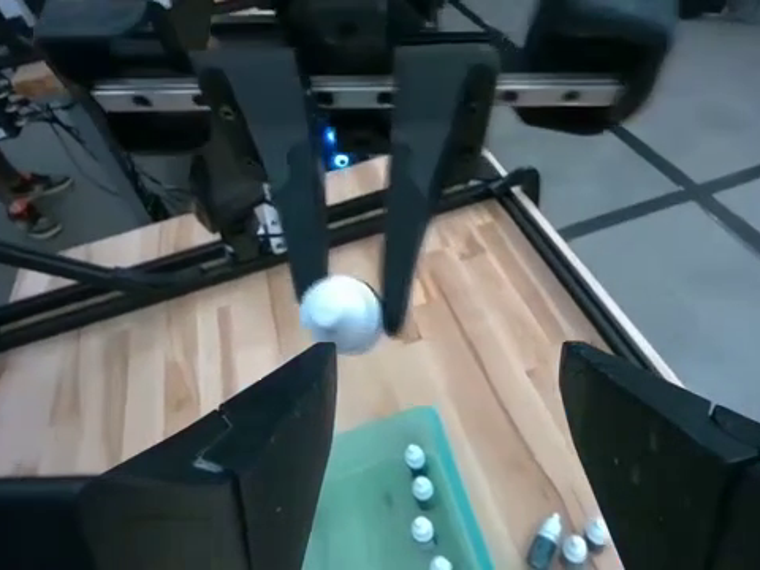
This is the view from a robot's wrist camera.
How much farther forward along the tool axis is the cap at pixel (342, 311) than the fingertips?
0.6 centimeters
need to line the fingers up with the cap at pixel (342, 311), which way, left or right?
left
